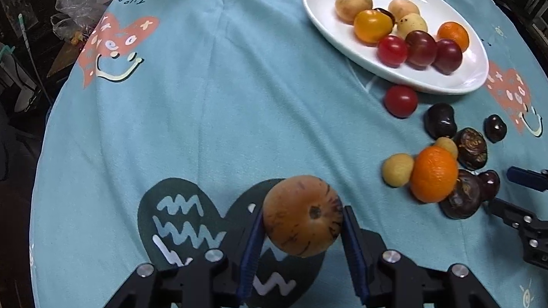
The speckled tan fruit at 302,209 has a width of 3.7 centimetres.
